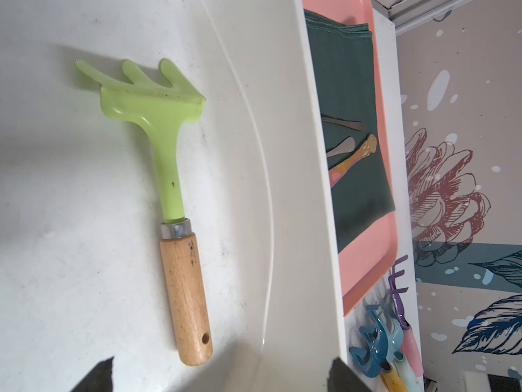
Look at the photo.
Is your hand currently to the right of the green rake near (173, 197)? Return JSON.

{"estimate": true}

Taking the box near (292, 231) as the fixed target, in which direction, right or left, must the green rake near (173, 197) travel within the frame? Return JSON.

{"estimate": "right"}

